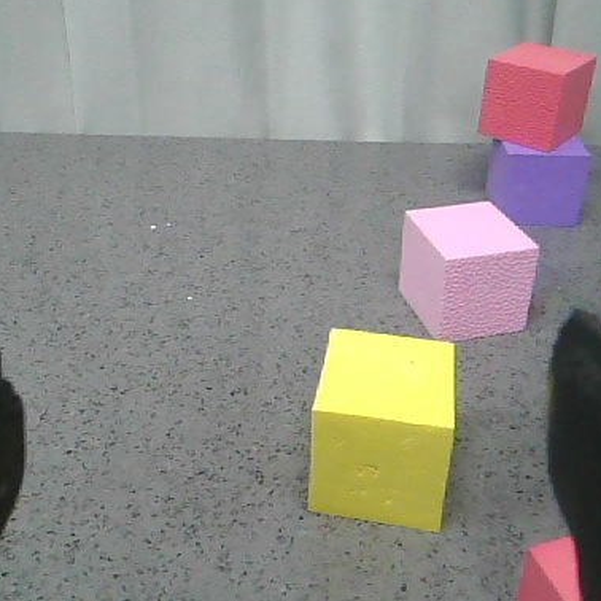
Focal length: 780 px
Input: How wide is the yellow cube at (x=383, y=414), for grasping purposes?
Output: 59mm
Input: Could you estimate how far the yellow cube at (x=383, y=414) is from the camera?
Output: 328mm
